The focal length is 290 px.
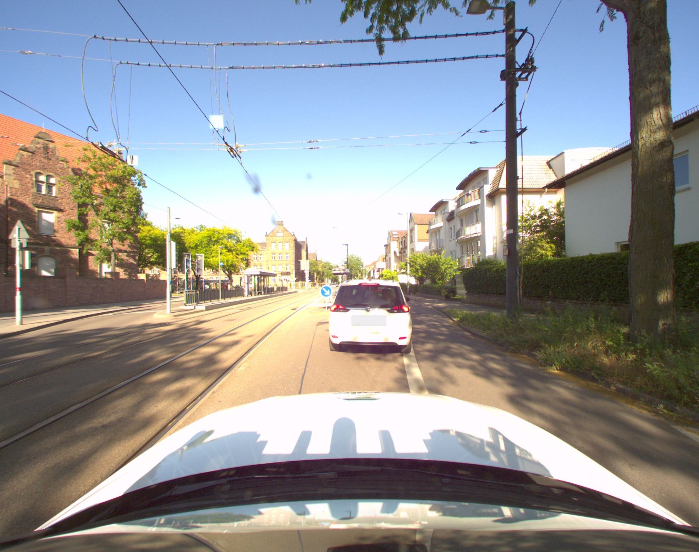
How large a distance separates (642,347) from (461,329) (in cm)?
541

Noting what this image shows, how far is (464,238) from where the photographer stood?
27.3m

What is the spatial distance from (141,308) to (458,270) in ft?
92.8

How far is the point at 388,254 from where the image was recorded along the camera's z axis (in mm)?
71222

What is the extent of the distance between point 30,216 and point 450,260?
1679 inches

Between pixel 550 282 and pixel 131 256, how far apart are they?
45542 millimetres

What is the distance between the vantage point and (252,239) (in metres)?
57.2

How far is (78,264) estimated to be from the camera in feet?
110

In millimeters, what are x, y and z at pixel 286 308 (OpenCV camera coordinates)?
(-4073, 2072, 18945)

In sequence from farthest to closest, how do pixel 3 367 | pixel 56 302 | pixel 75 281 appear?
pixel 75 281 → pixel 56 302 → pixel 3 367

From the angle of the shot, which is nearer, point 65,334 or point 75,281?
point 65,334

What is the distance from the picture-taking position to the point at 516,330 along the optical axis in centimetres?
727

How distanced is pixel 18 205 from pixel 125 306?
1942cm

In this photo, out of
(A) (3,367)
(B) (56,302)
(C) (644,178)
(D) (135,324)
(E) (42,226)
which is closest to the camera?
(C) (644,178)

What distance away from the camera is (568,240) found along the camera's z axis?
54.8ft

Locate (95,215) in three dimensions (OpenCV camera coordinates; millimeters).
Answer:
(-30302, -7092, 35178)

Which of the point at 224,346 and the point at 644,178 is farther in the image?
the point at 224,346

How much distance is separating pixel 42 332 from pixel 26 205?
30557 millimetres

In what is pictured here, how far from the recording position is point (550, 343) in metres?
5.56

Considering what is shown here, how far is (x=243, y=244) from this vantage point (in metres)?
59.4

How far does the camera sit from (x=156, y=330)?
10289 mm

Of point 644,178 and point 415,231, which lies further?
point 415,231

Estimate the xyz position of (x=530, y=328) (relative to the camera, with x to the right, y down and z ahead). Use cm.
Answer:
(435, 125, 688)
